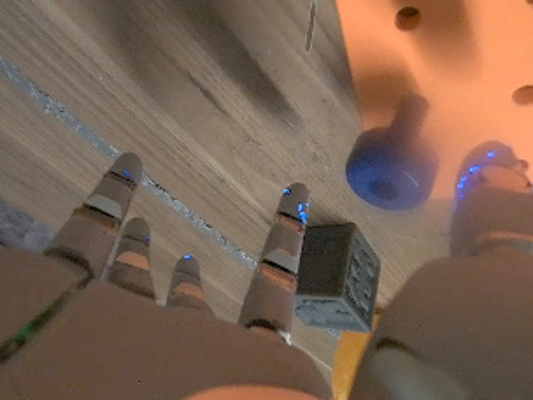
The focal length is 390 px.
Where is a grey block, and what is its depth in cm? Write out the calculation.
Pixel: (341, 267)
Edge pixels: (331, 326), (346, 224)
Apparent span = √((346 - 331)² + (326 - 224)²) = 103 px
Real span ≈ 6.7 cm
Distance = focal length × real span / apparent span = 390 × 6.7 / 103 = 25.4 cm
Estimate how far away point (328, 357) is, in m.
0.553
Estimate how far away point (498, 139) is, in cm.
16.5
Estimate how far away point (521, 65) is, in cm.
13.9
